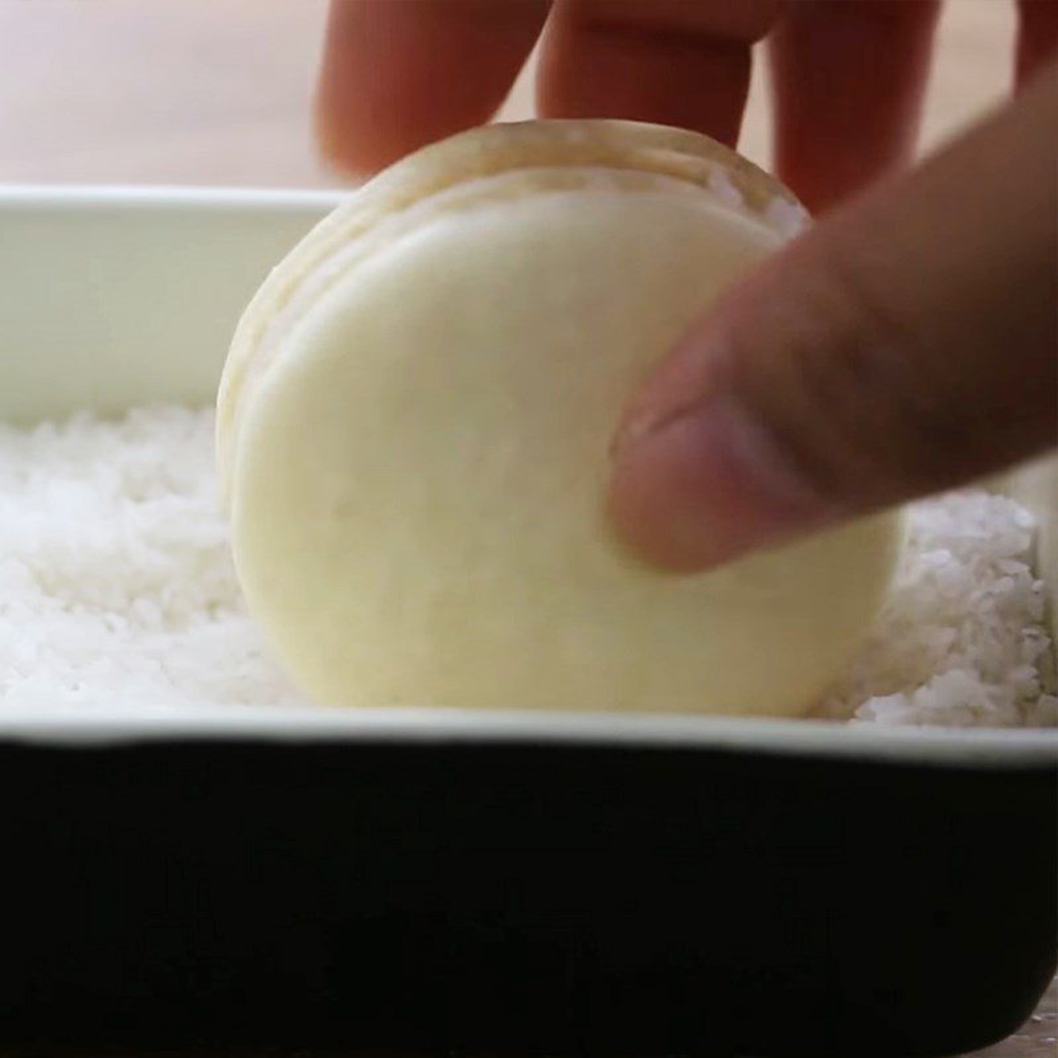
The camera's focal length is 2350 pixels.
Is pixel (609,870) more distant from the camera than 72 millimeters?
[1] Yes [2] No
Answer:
1
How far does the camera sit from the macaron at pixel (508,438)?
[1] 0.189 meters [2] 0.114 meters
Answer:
1
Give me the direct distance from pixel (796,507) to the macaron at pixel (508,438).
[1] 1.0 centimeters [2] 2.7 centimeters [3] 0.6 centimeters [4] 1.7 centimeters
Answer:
2
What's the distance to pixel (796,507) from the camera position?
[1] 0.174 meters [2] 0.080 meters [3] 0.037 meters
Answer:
1
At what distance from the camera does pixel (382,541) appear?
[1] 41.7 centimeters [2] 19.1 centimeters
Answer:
2
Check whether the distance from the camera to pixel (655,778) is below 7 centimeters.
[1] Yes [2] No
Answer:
2
